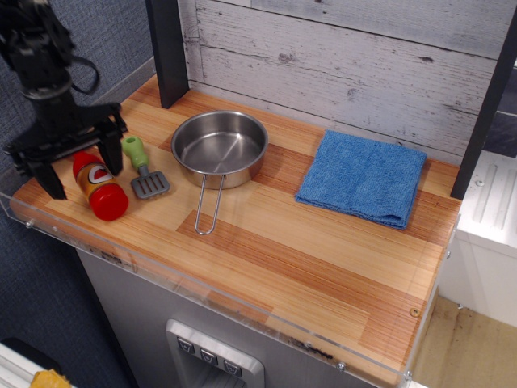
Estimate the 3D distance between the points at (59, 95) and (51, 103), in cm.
1.5
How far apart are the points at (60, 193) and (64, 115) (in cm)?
8.0
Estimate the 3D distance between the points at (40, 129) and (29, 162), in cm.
3.0
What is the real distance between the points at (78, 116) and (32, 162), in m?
0.06
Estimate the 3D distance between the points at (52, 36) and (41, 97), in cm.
4.9
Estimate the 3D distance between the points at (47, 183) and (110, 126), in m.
0.07
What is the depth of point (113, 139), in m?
0.44
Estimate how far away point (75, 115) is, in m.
0.41
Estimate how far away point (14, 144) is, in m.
0.41
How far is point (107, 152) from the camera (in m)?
0.46
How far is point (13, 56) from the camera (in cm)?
35.9
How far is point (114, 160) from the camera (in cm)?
45.9
